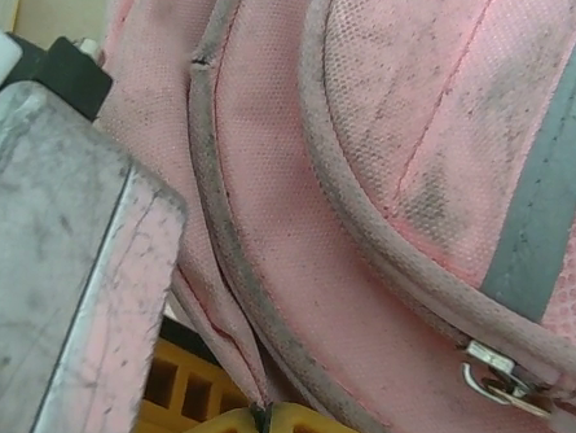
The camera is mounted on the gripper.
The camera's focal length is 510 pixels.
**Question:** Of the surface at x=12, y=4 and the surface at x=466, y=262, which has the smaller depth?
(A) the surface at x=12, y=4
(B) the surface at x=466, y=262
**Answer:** (B) the surface at x=466, y=262

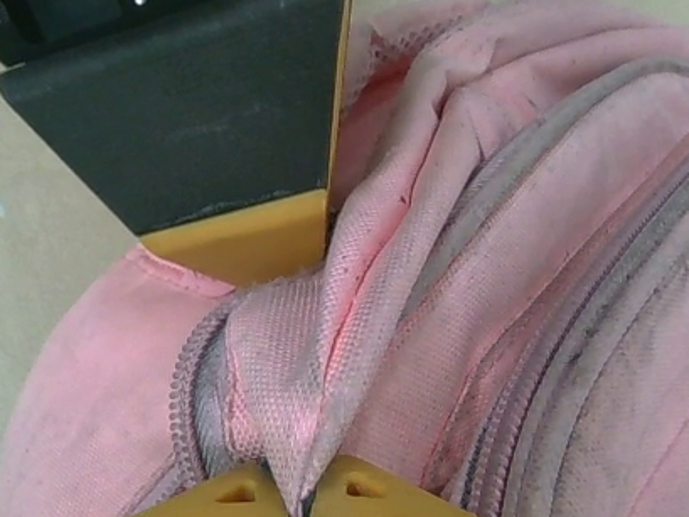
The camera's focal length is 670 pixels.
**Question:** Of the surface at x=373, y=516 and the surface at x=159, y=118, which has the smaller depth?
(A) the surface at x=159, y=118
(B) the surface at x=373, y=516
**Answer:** (B) the surface at x=373, y=516

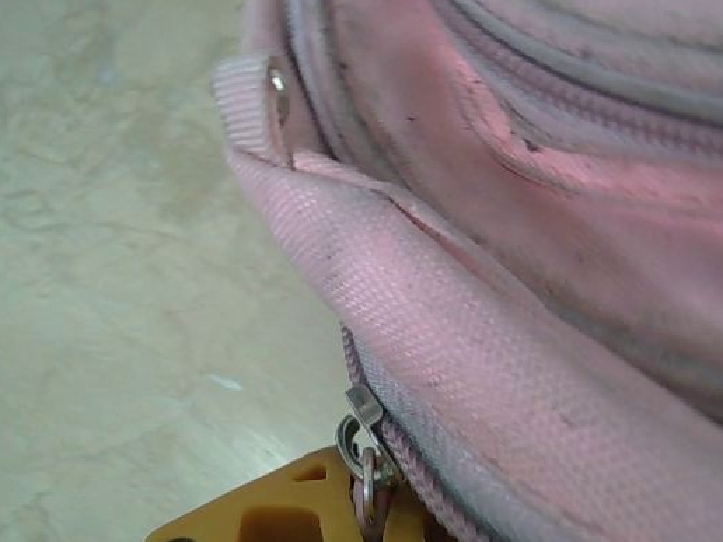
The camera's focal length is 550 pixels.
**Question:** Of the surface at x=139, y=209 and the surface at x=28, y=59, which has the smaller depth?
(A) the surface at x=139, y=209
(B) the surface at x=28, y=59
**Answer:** (A) the surface at x=139, y=209

